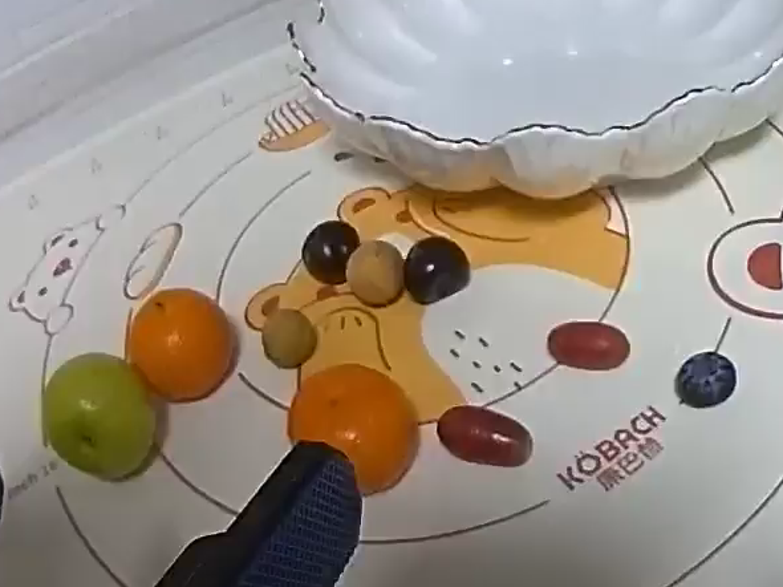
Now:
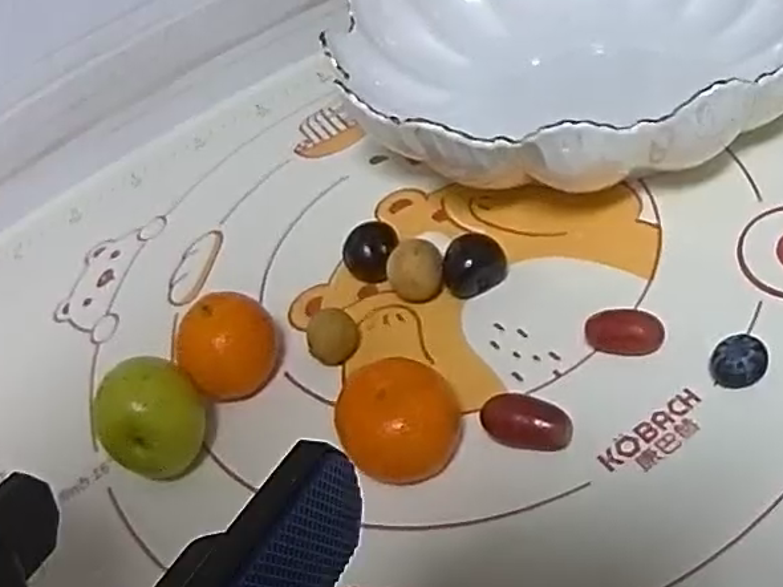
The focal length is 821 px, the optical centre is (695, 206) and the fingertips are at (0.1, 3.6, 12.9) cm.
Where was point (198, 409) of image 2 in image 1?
[149, 409]
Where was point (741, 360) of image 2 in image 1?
[708, 379]
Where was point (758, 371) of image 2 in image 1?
[725, 390]
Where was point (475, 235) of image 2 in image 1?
[438, 239]
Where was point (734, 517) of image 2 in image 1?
[699, 540]
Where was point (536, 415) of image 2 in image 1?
[495, 429]
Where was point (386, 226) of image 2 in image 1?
[348, 225]
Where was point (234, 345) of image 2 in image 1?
[187, 344]
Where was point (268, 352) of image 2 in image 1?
[222, 352]
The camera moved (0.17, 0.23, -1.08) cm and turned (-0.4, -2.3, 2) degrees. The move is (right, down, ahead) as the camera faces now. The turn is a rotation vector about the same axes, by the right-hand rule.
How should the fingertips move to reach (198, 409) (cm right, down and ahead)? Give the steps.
Same point in image 1: (149, 409)
Lens distortion: too large to triangulate
Depth by eye ≈ 27.0 cm
Right of the camera ≈ -19.3 cm
Down from the camera ≈ 7.9 cm
Offset = (right, down, depth) − fingertips = (-19.3, 7.9, 27.0) − (0.1, 3.6, 12.9) = (-19.4, 4.3, 14.1) cm
Is that point where the fingertips would close? no
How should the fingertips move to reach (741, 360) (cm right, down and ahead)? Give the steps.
Same point in image 1: (708, 379)
Lens distortion: too large to triangulate
Depth by eye ≈ 29.8 cm
Right of the camera = (x − centre x) × depth ÷ focal length = (741 − 695) × 29.8 ÷ 821 = 1.7 cm
Down from the camera = (y − centre y) × depth ÷ focal length = (360 − 206) × 29.8 ÷ 821 = 5.6 cm
Offset = (right, down, depth) − fingertips = (1.7, 5.6, 29.8) − (0.1, 3.6, 12.9) = (1.6, 2.0, 16.9) cm
Is that point where the fingertips would close? no
